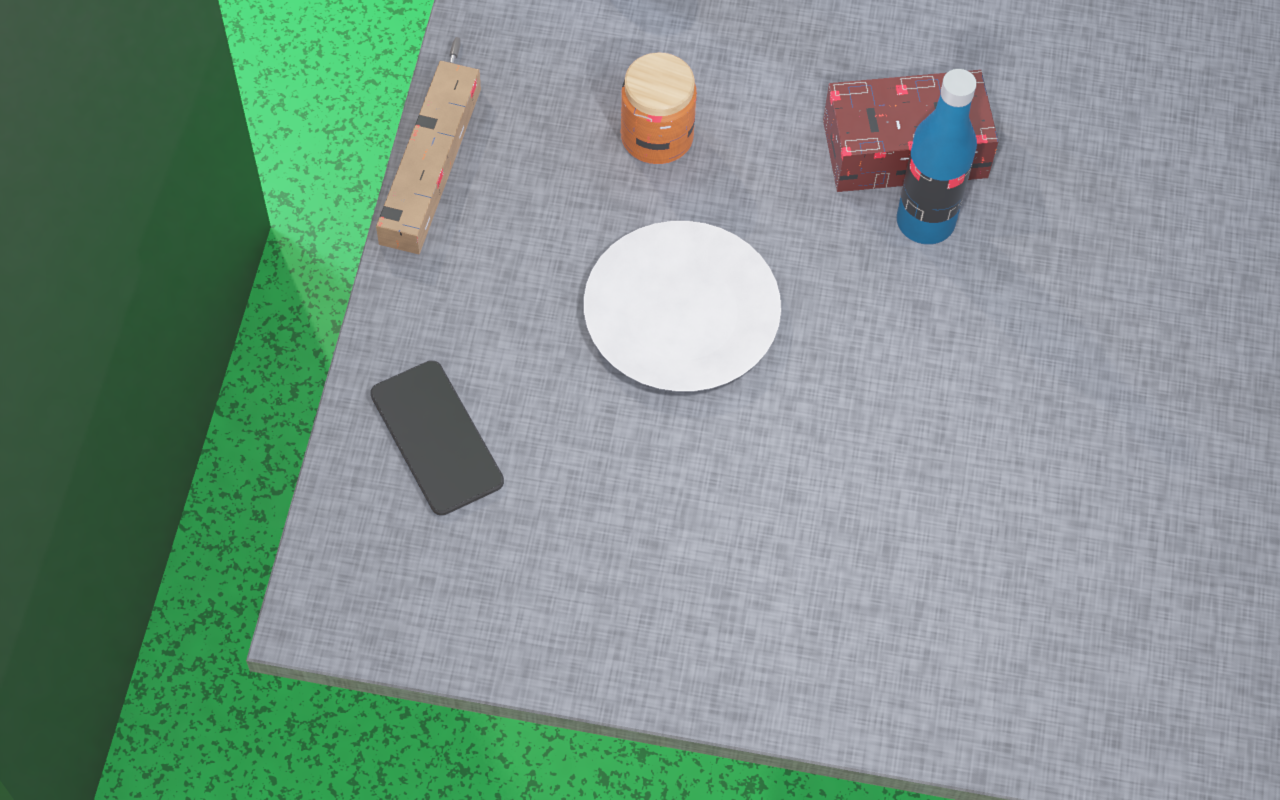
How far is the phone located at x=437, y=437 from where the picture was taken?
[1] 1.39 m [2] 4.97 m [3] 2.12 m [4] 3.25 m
[3] 2.12 m
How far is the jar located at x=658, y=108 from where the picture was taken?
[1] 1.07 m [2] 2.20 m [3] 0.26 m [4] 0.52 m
[2] 2.20 m
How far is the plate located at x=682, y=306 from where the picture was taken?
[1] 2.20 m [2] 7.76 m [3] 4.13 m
[1] 2.20 m
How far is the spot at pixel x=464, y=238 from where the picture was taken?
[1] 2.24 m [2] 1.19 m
[1] 2.24 m
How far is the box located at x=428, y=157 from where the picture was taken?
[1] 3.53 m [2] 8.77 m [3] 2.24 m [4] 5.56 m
[3] 2.24 m
